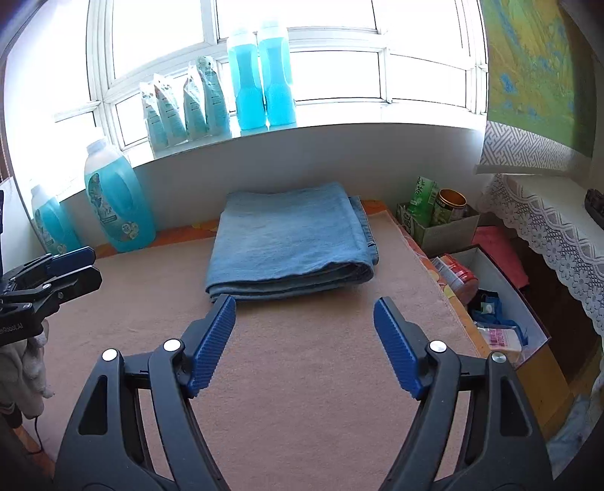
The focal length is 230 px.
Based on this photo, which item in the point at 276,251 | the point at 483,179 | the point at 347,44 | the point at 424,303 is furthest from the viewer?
the point at 347,44

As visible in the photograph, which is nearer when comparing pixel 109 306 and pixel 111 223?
pixel 109 306

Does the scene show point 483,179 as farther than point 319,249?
Yes

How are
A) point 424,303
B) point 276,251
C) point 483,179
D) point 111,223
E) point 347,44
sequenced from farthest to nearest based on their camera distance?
point 347,44 → point 483,179 → point 111,223 → point 276,251 → point 424,303

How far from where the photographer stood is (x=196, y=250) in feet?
1.42

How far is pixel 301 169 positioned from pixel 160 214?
14.14 inches

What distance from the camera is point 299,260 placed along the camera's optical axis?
325 millimetres

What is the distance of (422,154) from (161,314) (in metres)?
0.62

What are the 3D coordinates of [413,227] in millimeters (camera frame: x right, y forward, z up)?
(241, 474, 29)

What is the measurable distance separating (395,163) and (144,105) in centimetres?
68.0

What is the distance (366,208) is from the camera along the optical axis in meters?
0.51

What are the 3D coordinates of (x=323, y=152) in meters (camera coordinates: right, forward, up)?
(0.043, 0.466, 0.185)

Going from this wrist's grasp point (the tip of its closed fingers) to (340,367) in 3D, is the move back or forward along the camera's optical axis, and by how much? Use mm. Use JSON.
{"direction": "forward", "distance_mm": 101}

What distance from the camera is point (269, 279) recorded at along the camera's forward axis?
30.9 centimetres

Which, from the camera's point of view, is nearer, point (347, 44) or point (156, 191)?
point (156, 191)

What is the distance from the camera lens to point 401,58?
36.11 inches

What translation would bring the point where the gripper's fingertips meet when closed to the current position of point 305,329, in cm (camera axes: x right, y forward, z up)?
(0.1, 14.8, -7.4)

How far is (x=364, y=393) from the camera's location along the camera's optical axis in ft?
0.66

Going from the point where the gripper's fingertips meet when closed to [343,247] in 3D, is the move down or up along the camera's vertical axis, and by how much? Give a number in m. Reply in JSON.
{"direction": "up", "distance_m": 0.027}

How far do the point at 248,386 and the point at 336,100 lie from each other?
1.23 meters

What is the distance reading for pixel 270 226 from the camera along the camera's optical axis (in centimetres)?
39.5

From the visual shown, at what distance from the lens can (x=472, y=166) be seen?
1.641ft

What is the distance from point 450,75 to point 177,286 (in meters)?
1.69

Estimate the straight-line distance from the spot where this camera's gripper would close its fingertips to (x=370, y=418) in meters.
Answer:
0.16

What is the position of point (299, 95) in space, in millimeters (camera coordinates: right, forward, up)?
(-17, 1023, 740)

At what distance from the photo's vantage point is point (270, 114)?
48.3 cm

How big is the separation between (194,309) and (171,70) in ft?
3.96
